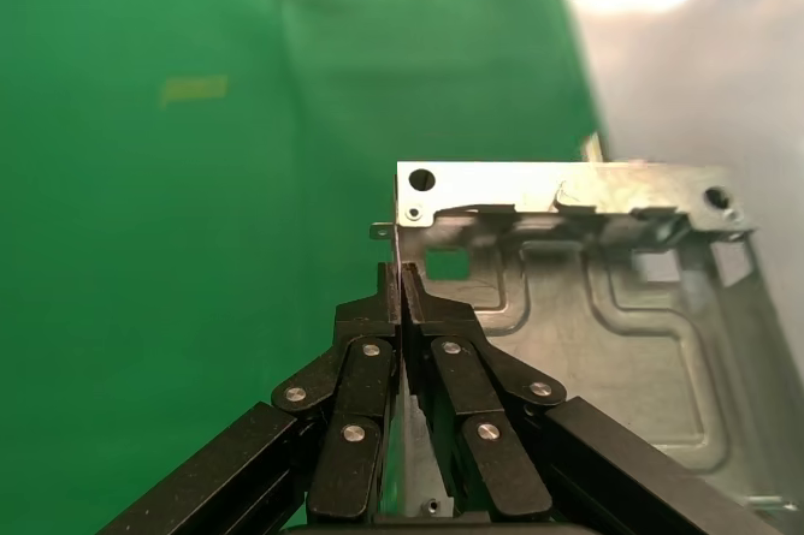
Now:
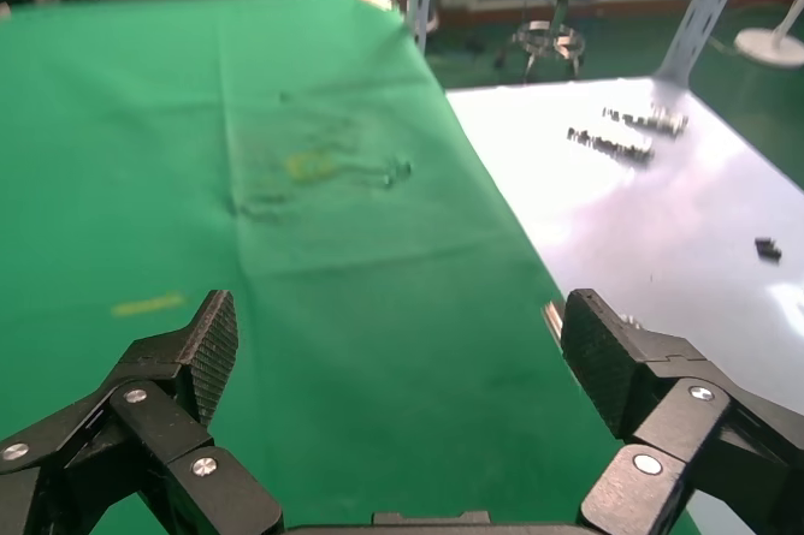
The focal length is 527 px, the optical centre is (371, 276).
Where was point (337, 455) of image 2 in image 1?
[367, 252]
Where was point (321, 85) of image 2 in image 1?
out of view
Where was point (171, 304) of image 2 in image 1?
[220, 94]
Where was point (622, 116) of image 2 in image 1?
out of view
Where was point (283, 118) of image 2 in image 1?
out of view
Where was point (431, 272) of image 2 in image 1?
[476, 87]
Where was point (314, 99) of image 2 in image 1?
out of view
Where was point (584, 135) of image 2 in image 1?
out of view
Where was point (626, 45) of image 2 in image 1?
out of view
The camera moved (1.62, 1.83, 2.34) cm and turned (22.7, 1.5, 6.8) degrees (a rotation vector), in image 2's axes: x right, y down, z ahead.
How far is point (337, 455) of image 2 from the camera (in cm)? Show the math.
Match in image 1: (367, 252)
Lens distortion: small
With the camera's turn undone = (367, 252) rotated by (-22.7, -1.5, -6.8) degrees = (362, 470)
Parallax in x = 362 − 337 = 25 px
Pixels from centre = 362 − 371 = -9 px
Depth = (focal length × move right − pixels from centre × move ahead) ÷ parallax = (527 × 1.62 − (-9) × 2.34) ÷ 25 = (853.74 − (-21.06)) ÷ 25 = 874.8 ÷ 25 = 35.0 cm
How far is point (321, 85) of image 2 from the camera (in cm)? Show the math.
Match in image 1: out of view, so can't triangulate
Depth ≈ 63.1 cm
